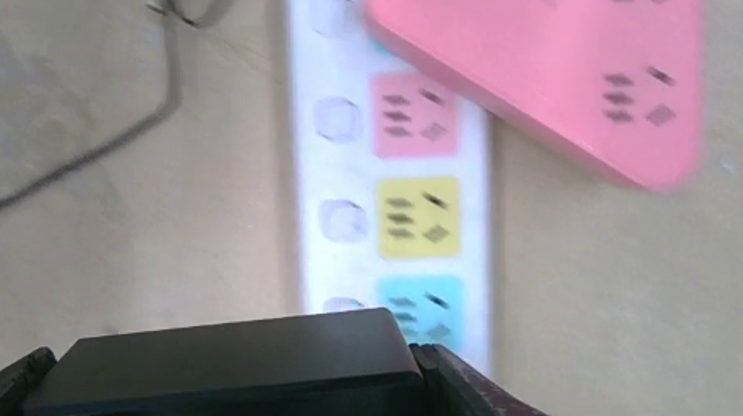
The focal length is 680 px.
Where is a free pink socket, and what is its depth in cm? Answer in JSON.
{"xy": [532, 0], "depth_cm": 23.5}
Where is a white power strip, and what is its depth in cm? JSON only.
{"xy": [388, 134], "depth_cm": 27.6}
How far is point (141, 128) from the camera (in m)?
0.320
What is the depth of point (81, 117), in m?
0.323
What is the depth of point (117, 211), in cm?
32.8
